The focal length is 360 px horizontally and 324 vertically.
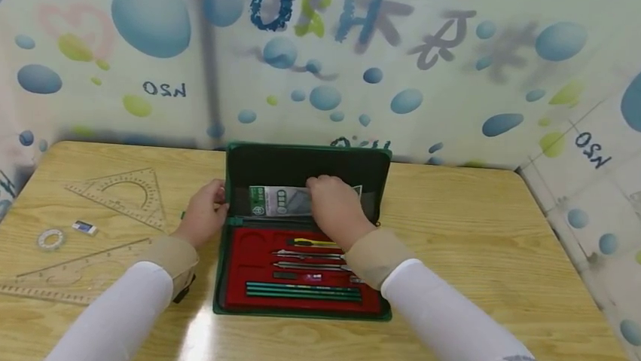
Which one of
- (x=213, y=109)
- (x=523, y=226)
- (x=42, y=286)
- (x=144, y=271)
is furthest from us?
(x=523, y=226)

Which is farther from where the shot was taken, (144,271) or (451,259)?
(451,259)

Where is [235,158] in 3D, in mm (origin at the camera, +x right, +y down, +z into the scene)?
(-137, -38, 563)

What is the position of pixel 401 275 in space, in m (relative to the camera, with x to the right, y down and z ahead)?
(0.092, 0.123, 0.442)

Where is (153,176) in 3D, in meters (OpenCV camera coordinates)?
(-0.324, -0.007, 0.660)

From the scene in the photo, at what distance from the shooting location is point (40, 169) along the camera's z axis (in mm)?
626

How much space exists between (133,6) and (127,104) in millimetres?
230

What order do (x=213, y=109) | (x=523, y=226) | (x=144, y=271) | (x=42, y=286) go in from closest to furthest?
(x=144, y=271)
(x=42, y=286)
(x=213, y=109)
(x=523, y=226)

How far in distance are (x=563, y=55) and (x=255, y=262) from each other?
23.56 inches

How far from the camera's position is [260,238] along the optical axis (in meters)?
0.604

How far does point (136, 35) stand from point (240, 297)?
1.578 feet

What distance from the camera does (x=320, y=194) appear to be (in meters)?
0.529

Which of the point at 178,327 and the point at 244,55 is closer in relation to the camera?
the point at 178,327

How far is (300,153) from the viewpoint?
0.571 m

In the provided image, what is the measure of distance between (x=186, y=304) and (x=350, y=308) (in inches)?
9.60

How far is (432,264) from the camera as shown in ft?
2.118

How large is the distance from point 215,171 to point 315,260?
11.13 inches

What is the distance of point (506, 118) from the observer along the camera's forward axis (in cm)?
67.5

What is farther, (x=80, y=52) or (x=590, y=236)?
(x=590, y=236)

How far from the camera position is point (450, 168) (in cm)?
81.8

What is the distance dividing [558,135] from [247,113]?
0.601 meters

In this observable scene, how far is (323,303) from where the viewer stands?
1.807 ft

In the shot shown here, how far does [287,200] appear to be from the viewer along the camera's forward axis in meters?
0.623
